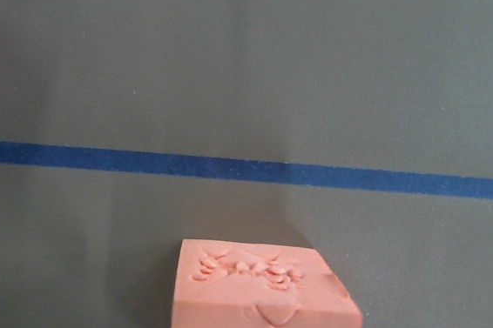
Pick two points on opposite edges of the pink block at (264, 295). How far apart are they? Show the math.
Real size ≈ 6.1 cm
Edge pixels: (174, 295), (348, 295)
Apparent size = 348 - 174 = 174 px
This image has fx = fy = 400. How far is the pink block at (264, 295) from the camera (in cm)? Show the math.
Depth = focal length · real size / apparent size = 400 · 6.1 / 174 = 14.0 cm
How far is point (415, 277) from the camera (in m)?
0.191
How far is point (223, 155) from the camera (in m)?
0.181
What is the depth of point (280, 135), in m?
0.181
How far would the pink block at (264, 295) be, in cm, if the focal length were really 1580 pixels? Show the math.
Depth = focal length · real size / apparent size = 1580 · 6.1 / 174 = 55.4 cm
